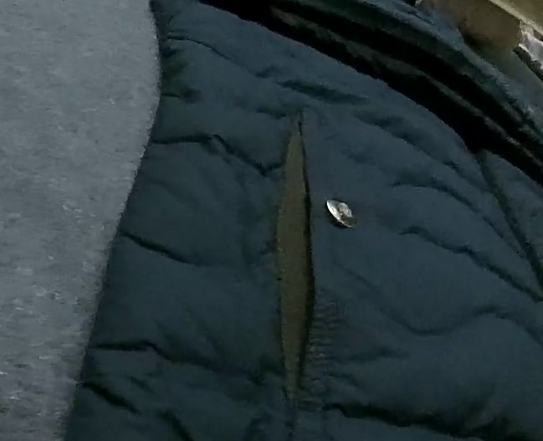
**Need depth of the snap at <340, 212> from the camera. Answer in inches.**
around 7.5 in

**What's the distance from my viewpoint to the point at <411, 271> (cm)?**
around 19.3 cm

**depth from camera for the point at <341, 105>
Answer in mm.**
around 267 mm

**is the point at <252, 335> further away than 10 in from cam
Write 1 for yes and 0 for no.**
0

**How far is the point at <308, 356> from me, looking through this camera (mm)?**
around 140 mm

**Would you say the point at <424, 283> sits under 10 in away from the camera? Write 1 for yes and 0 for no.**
1

